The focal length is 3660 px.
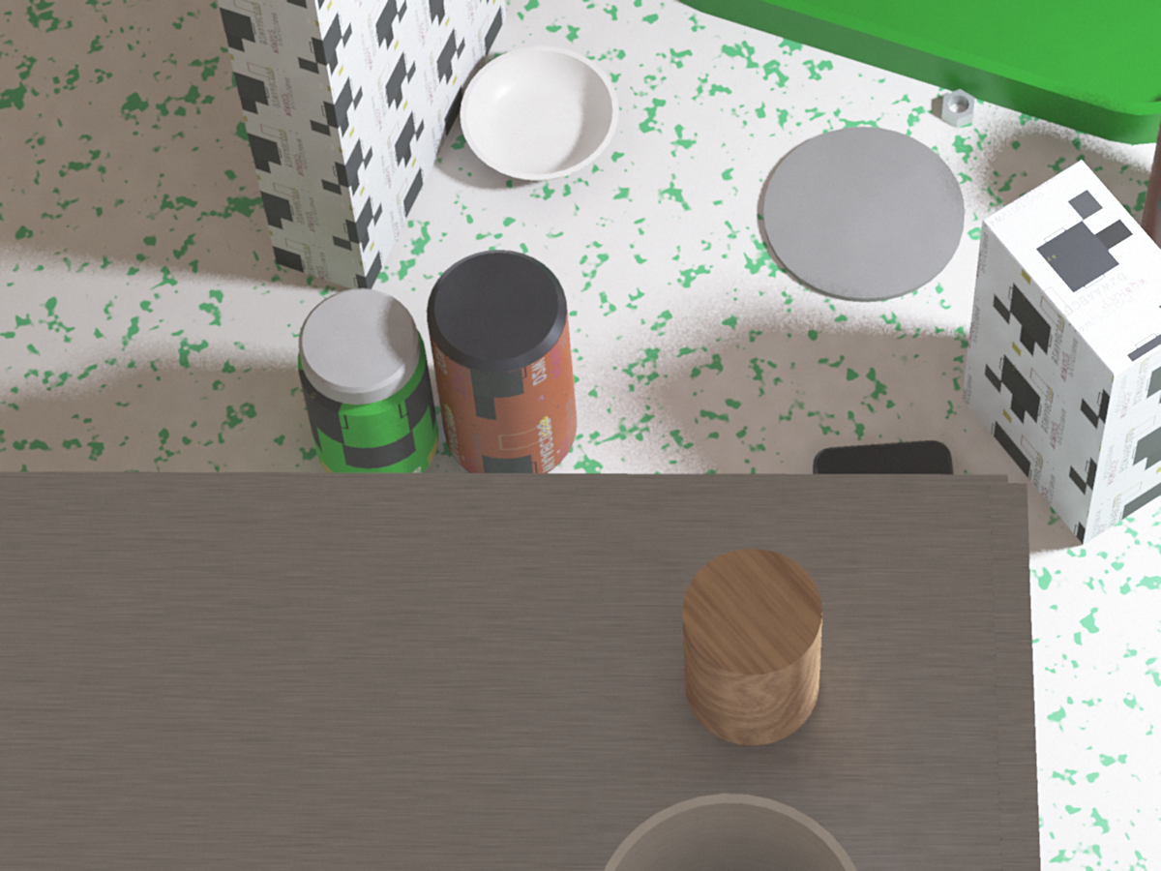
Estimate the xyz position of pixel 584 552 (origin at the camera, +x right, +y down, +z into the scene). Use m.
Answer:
(0.001, 0.040, 1.240)

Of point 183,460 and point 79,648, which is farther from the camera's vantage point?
point 183,460

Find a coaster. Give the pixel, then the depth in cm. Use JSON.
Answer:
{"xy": [864, 214], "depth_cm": 185.9}

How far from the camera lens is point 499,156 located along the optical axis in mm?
1881

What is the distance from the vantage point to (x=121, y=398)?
6.007ft

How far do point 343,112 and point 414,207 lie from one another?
0.549ft

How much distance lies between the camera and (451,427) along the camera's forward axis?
177.1 centimetres

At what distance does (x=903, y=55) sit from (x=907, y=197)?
78 mm

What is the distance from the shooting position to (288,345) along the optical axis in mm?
1841

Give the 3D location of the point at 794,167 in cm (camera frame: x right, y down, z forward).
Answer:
(11.0, -13.7, 187.3)

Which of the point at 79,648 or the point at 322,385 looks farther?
the point at 322,385

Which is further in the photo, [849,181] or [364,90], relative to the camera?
[849,181]

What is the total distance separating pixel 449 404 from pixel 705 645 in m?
0.602

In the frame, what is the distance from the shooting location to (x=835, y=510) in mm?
1243

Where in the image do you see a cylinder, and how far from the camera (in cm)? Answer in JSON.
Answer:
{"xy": [752, 645], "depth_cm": 115.9}

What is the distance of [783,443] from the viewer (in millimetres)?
1804

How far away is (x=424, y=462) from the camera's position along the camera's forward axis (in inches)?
70.51

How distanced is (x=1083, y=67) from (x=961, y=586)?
2.371ft

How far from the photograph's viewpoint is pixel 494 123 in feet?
6.209
